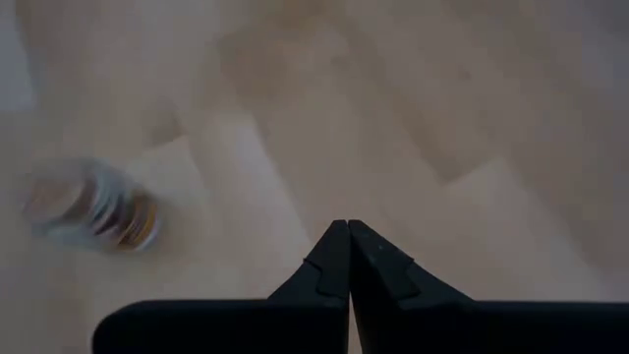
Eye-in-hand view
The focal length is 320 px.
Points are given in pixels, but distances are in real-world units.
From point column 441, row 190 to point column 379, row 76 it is 0.093 meters.
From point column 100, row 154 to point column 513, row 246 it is 0.269 meters.
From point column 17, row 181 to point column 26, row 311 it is 0.086 meters.
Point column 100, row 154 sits 0.214 meters from the camera.
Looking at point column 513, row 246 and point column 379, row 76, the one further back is point column 379, row 76.
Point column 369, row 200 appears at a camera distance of 0.196 meters.
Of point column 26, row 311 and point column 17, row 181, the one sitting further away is point column 17, row 181.
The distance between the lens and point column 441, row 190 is 0.196 meters.
